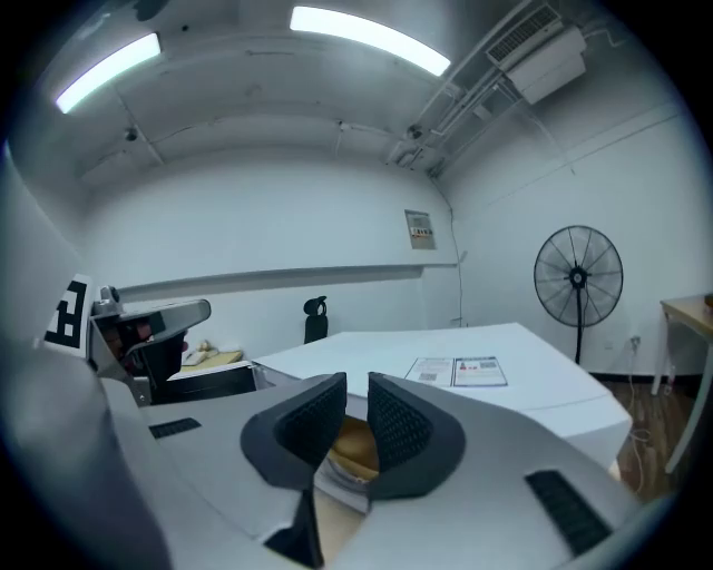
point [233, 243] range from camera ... 140.5 centimetres
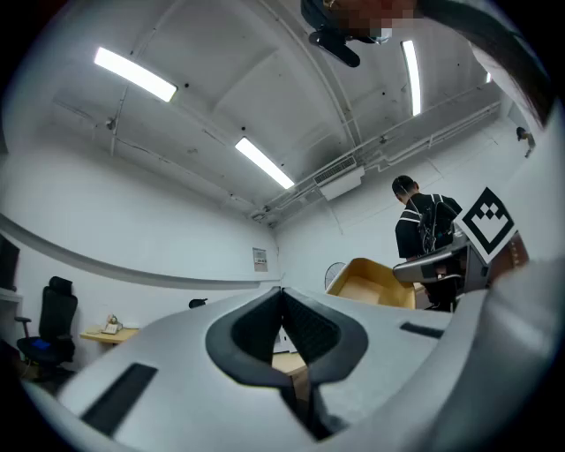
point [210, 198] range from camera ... 262.5 centimetres
